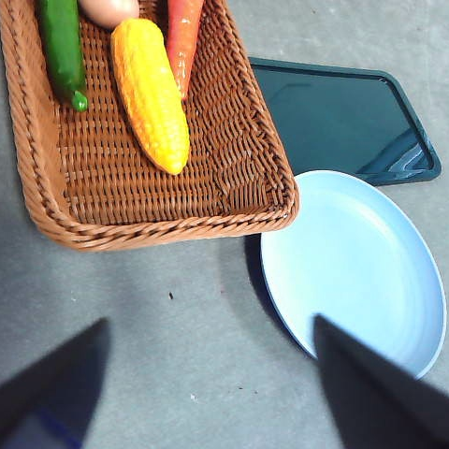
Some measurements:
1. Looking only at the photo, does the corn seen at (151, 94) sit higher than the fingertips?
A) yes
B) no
A
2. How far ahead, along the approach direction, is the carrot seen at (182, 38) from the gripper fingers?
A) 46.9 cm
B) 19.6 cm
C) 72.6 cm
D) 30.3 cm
D
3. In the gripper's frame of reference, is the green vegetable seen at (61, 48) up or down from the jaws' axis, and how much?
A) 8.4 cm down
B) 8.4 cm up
B
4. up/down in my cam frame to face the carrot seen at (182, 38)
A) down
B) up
B
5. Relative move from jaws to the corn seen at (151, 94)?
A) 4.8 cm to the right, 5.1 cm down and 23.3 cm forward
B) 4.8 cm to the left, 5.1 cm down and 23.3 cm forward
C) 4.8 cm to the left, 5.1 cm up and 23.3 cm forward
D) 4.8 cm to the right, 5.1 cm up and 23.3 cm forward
C
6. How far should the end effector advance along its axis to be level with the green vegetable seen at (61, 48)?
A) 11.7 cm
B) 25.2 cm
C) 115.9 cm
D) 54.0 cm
B
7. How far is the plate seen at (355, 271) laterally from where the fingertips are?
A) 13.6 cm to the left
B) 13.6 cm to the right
B
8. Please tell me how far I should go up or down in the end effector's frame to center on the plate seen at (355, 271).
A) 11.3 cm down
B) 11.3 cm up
A
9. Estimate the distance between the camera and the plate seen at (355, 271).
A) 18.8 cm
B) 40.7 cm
B
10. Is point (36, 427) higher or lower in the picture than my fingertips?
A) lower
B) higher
A
